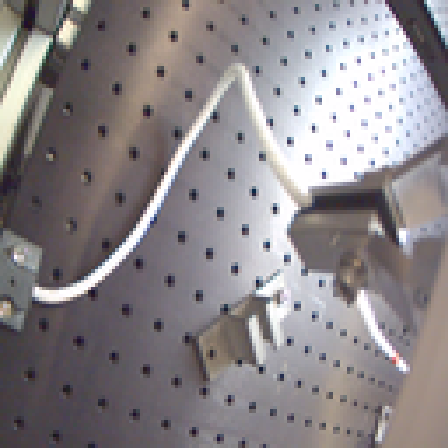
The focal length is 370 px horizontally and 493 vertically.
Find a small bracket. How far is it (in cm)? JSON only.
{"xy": [243, 334], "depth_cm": 26.1}
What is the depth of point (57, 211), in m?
0.21
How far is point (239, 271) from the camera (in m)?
0.28
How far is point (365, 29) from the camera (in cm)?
40.4
